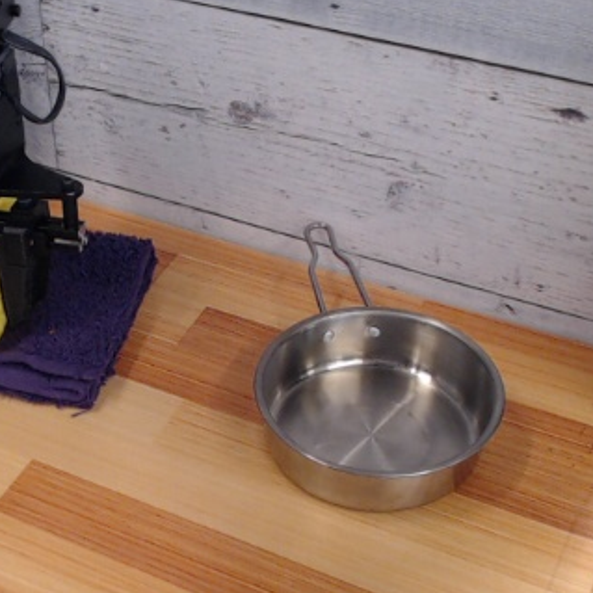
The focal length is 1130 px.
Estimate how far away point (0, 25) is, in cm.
43.2
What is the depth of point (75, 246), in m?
0.475
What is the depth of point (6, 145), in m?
0.474
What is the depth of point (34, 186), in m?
0.462
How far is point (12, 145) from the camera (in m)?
0.480
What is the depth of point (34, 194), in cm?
46.0
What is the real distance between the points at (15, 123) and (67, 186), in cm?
4.3
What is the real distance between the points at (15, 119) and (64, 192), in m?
0.047
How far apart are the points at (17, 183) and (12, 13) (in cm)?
6.6
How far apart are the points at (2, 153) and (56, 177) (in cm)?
2.6
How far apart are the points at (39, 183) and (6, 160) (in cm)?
2.3
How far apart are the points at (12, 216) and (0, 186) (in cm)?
1.9
